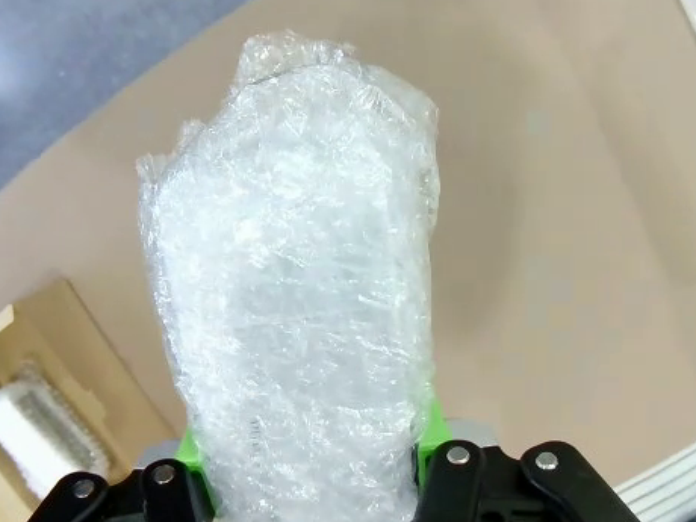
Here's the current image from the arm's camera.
In the real scene, the point at (495, 177) and the point at (609, 174) are separated by 103 mm, point to point.
Looking through the camera, the point at (609, 174) is about 437 mm away.
Of the point at (422, 503) and the point at (661, 363), the one sitting further away is the point at (661, 363).
The point at (495, 177) sits 449 mm from the camera.
The point at (109, 356) has a depth from the camera of 524 mm.
